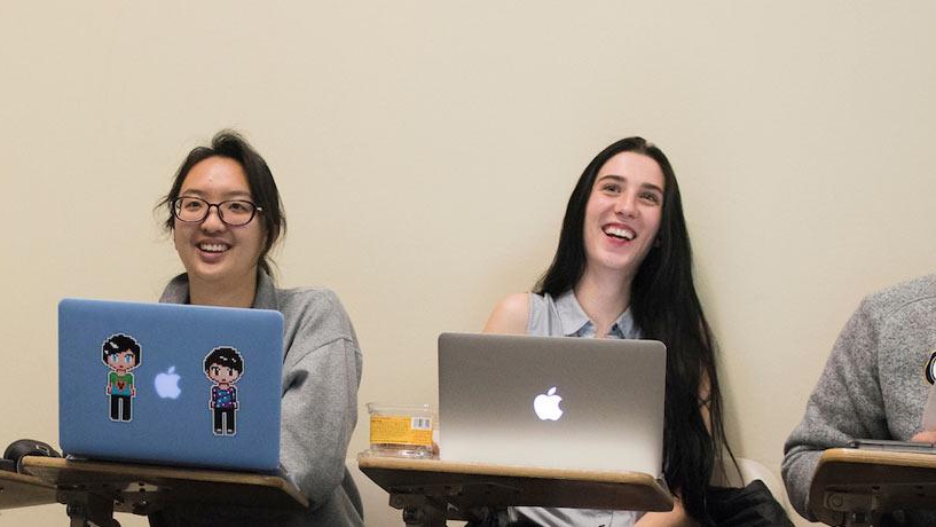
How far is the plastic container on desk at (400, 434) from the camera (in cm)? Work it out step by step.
Edges: (366, 432), (435, 432)
True size ≈ 11.0 cm
Size in pixels = 435 − 366 = 69 px
Focal length ≈ 1790 px
Distance from the camera = focal length × true size ÷ size in pixels = 1790 × 11.0 ÷ 69 = 285.4 cm
